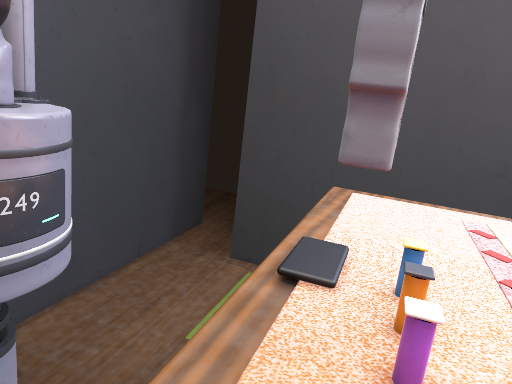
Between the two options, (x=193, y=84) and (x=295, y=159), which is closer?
(x=295, y=159)

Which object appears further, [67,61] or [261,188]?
[261,188]

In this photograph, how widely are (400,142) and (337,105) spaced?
1.223 feet

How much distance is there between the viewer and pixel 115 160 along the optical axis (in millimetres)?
1929

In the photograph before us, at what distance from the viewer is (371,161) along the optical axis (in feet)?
0.599

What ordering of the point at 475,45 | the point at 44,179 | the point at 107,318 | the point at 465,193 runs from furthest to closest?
1. the point at 465,193
2. the point at 475,45
3. the point at 107,318
4. the point at 44,179

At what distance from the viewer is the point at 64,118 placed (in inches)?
23.14

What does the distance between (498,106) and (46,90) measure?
1.945m

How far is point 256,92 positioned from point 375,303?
1.797 meters

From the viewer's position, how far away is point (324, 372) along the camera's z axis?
1.261 feet

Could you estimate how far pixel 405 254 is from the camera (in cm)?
54.9

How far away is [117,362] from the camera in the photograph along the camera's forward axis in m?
1.411

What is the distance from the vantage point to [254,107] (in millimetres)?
2198

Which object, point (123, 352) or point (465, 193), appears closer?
point (123, 352)

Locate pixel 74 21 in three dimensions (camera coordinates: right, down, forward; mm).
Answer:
(-721, -678, 1545)

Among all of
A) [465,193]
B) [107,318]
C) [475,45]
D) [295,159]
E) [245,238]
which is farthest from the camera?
[245,238]

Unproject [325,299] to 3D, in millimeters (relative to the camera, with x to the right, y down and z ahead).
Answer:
(95, 146, 530)

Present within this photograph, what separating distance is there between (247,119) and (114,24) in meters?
0.828

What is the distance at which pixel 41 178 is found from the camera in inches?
21.56

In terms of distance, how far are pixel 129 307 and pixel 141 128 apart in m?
0.919

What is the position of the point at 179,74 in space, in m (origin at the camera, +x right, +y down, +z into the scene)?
(-0.458, -0.703, 2.326)

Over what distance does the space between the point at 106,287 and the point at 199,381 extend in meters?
1.715

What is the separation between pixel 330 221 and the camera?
92.7 cm
